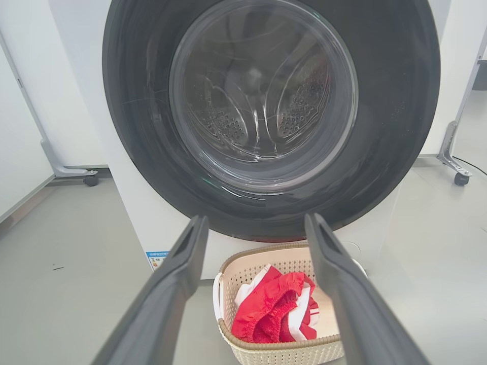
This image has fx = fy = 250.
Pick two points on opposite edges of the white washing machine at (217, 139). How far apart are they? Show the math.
Physical span ~ 51.7 cm
Opposite edges: (101, 139), (424, 139)
Apparent span = 424 - 101 = 323 px
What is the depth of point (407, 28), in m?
0.286
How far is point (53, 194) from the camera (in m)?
1.079
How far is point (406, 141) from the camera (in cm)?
34.0
